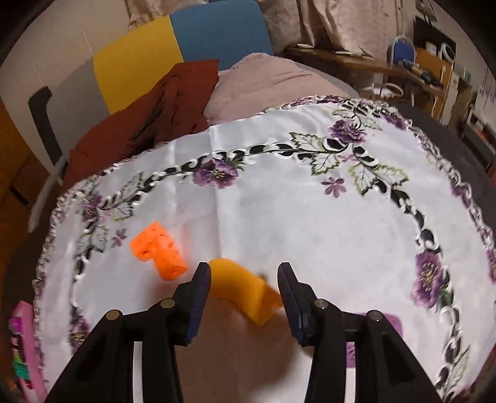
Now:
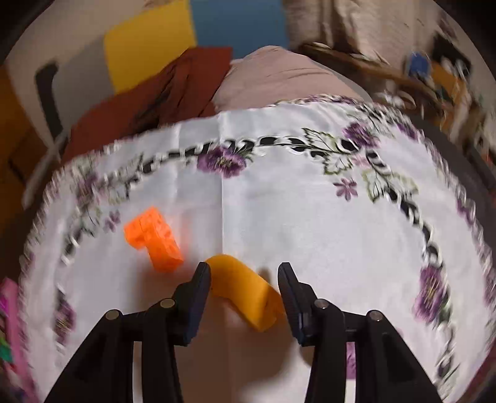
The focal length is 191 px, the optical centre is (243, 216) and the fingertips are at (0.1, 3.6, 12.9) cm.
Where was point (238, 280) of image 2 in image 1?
[237, 280]
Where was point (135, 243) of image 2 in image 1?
[141, 256]
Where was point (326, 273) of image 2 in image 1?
[321, 268]
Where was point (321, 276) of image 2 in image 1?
[316, 271]
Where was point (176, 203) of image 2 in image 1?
[176, 216]
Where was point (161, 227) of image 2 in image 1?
[164, 239]
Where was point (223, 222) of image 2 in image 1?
[220, 229]
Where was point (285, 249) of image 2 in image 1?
[281, 249]
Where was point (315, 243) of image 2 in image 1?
[308, 241]
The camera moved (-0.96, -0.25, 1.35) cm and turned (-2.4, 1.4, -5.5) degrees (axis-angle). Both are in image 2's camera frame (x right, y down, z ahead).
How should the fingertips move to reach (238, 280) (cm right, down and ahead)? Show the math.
In image 1: (237, 280)
Lens distortion: too large to triangulate
Depth ≈ 12.2 cm
Right of the camera = (x − centre x) × depth / focal length = (238 − 243) × 12.2 / 191 = -0.3 cm
Down from the camera = (y − centre y) × depth / focal length = (280 − 216) × 12.2 / 191 = 4.1 cm
Offset = (right, down, depth) − fingertips = (-0.3, 4.1, 12.2) − (0.1, 3.6, 12.9) = (-0.4, 0.5, -0.7) cm
Between the fingers? yes
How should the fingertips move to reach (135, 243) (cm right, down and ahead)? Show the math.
In image 1: (141, 256)
Lens distortion: too large to triangulate
Depth ≈ 16.2 cm
Right of the camera ≈ -10.5 cm
Down from the camera ≈ 2.6 cm
Offset = (right, down, depth) − fingertips = (-10.5, 2.6, 16.2) − (0.1, 3.6, 12.9) = (-10.6, -1.0, 3.3) cm
Between the fingers? no
